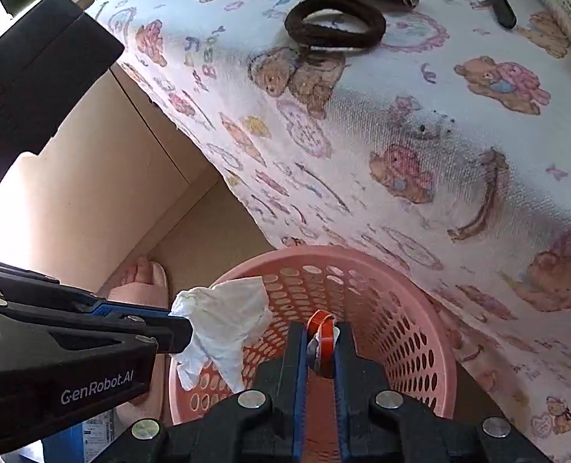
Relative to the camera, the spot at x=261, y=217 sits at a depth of 399 millimeters.
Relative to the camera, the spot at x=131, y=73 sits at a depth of 225 millimeters.
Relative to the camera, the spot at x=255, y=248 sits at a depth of 557 millimeters.
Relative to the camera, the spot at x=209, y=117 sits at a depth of 197 millimeters.
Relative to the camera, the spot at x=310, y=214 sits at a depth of 267 millimeters.
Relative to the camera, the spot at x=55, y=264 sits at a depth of 430 millimeters.
